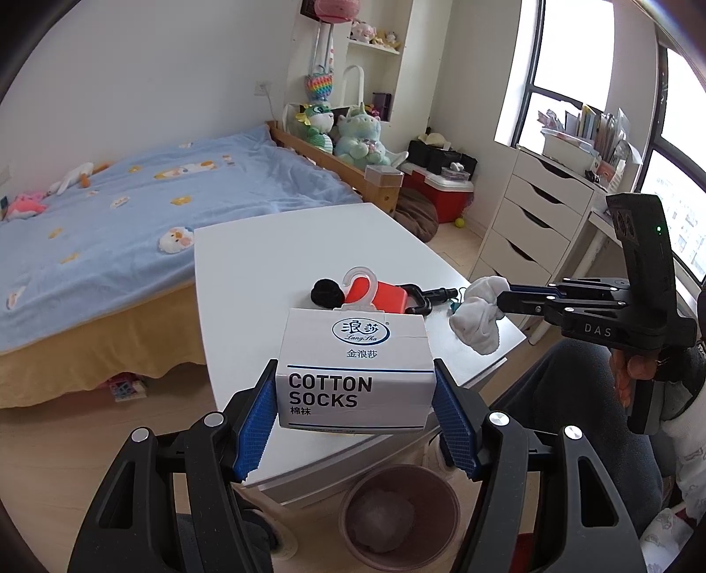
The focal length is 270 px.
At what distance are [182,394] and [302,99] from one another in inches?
55.05

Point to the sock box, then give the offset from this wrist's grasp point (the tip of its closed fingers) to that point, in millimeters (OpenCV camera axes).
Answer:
(353, 375), offset (-1, -5, -29)

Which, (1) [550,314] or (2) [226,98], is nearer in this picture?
(1) [550,314]

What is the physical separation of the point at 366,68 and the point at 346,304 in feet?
5.58

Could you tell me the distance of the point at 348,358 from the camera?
0.11m

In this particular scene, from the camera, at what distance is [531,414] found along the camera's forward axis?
0.32m

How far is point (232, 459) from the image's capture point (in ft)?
0.20

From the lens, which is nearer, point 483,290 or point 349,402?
point 349,402

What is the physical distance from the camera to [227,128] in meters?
1.13

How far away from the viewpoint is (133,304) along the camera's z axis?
1.260 feet

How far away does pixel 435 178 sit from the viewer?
4.784 ft

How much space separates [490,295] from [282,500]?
34.0cm

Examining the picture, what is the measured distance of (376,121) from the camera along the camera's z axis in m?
1.14

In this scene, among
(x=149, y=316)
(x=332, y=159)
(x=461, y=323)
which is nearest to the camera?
(x=461, y=323)

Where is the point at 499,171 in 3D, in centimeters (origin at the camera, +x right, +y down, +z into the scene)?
(88.5, -79.0, 137.5)

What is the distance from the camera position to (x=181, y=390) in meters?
0.64

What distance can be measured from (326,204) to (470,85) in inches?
62.92

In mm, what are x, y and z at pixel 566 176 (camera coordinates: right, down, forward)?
(702, -411, 633)
